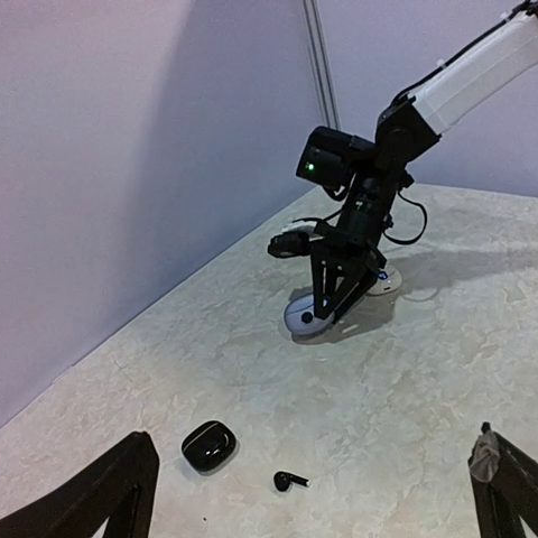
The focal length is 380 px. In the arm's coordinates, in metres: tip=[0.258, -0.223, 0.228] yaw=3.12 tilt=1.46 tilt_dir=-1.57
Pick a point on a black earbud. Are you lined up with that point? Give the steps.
Black earbud: at (284, 479)
Going straight down, the gripper lands: below the image
Gap right in the image: about -0.063 m
Gap up in the image: about 0.107 m
Image right, in the arm's axes = (cos(yaw), sin(yaw)) = (cos(3.12), sin(3.12)) = (-1.000, 0.022)
Image up, in the arm's axes = (-sin(yaw), cos(yaw)) = (-0.022, -1.000)
Move = gap right * image right + gap up * image up = -0.063 * (-1.000, 0.022) + 0.107 * (-0.022, -1.000) = (0.061, -0.108) m
Target = tip + move = (0.258, -0.223) + (0.061, -0.108) = (0.319, -0.331) m
Length of the move = sqrt(0.061^2 + (-0.108)^2) = 0.124 m
Lined up (within 0.02 m)? 0.124 >= 0.02, so no
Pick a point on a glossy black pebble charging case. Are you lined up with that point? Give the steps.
Glossy black pebble charging case: at (211, 443)
Going straight down, the gripper lands: below the image
Gap right in the image: about -0.136 m
Gap up in the image: about 0.142 m
Image right, in the arm's axes = (cos(yaw), sin(yaw)) = (cos(3.12), sin(3.12)) = (-1.000, 0.022)
Image up, in the arm's axes = (-sin(yaw), cos(yaw)) = (-0.022, -1.000)
Move = gap right * image right + gap up * image up = -0.136 * (-1.000, 0.022) + 0.142 * (-0.022, -1.000) = (0.133, -0.145) m
Target = tip + move = (0.258, -0.223) + (0.133, -0.145) = (0.391, -0.368) m
Length of the move = sqrt(0.133^2 + (-0.145)^2) = 0.197 m
Lined up (within 0.02 m)? 0.197 >= 0.02, so no
